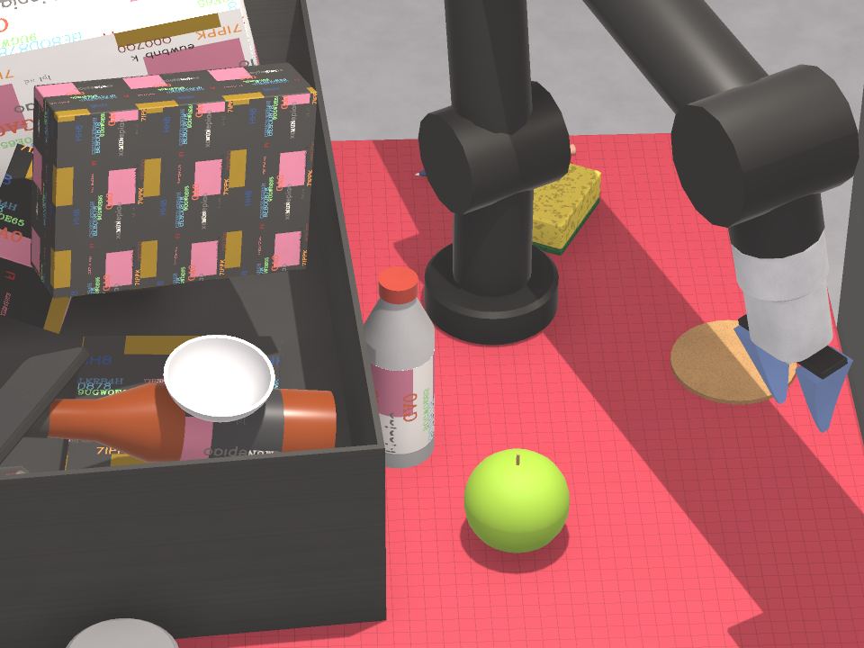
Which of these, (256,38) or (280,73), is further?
(256,38)

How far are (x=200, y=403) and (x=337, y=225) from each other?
19.8cm

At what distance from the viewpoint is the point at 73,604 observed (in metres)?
2.240

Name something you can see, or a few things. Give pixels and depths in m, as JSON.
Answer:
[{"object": "bottle", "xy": [186, 436], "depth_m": 2.305}, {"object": "coaster", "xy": [719, 365], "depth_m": 2.514}]

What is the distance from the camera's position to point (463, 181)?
2438 millimetres

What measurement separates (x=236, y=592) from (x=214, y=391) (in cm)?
15.8

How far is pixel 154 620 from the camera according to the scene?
226.1cm

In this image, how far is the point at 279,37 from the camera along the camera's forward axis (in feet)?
8.756

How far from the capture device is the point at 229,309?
2.570m

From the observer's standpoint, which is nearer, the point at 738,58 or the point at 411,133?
the point at 738,58

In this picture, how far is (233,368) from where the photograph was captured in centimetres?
232.9

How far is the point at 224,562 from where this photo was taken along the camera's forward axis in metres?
2.234

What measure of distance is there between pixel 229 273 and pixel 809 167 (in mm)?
551

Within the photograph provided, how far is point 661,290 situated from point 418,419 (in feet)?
0.997

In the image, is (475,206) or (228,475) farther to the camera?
(475,206)

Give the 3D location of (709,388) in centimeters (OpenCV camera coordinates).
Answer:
(22.4, 5.2, 249.2)

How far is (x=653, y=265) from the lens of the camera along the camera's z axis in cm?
262.2

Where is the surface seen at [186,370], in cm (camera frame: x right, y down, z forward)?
(-18.4, 3.5, 232.0)
